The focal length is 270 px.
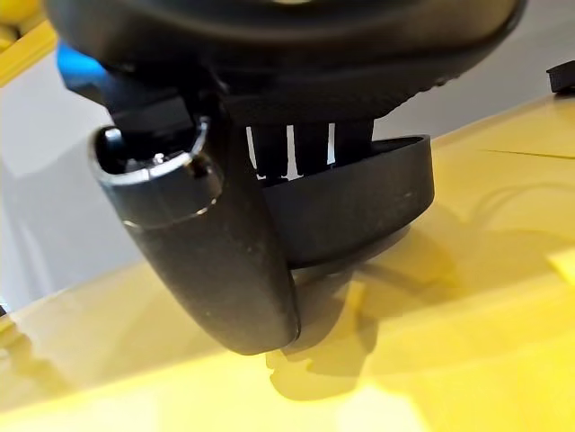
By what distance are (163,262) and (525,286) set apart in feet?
0.43

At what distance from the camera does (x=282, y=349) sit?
0.372ft

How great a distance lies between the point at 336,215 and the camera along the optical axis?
0.10 metres

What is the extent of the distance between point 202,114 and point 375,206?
0.222 feet

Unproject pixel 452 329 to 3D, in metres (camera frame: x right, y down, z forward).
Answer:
(0.061, 0.040, 0.100)

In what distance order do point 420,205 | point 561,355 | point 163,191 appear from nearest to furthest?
point 163,191 → point 561,355 → point 420,205

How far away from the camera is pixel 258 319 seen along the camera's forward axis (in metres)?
0.08

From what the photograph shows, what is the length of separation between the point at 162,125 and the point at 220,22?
0.97 inches

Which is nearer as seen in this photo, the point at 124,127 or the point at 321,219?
the point at 124,127

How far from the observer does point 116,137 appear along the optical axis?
0.06m

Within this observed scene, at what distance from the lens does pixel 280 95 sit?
6.6 centimetres

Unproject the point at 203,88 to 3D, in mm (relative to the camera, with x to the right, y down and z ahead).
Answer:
(-19, -30, 61)

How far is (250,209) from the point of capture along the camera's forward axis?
70mm

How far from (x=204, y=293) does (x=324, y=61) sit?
0.06m

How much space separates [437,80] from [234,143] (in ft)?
0.16

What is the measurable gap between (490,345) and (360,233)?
0.184ft

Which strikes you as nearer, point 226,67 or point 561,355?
point 226,67

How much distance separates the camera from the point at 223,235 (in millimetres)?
65

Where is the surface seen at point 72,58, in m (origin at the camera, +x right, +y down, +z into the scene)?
(-0.045, -0.034, 0.056)

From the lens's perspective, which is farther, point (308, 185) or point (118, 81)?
point (308, 185)

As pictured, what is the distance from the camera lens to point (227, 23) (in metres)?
0.05

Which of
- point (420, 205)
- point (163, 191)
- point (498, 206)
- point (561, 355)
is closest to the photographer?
point (163, 191)

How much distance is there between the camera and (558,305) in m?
0.09
